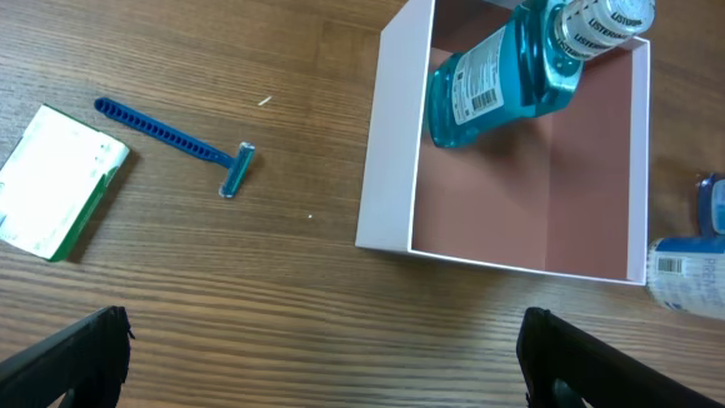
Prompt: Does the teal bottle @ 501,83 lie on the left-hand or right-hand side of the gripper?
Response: right

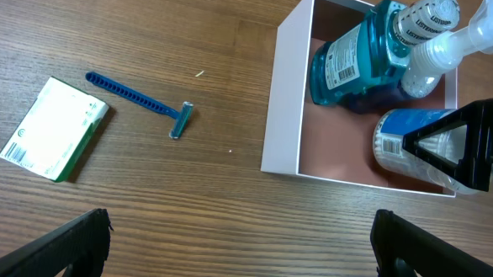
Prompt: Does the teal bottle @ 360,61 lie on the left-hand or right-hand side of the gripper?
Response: right

